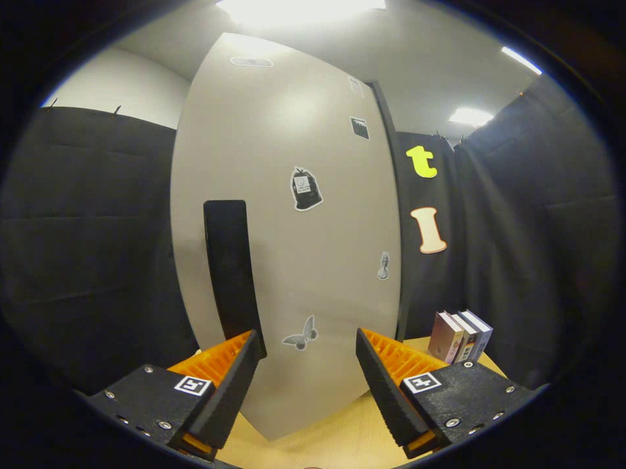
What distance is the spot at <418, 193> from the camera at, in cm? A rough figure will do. About 116 cm.
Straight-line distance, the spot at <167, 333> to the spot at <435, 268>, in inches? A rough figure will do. About 59 in.
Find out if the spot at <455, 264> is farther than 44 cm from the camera Yes.
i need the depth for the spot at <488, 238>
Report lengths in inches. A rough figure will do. About 33 in.
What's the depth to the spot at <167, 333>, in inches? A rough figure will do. About 32 in.
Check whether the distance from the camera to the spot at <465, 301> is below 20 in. No.
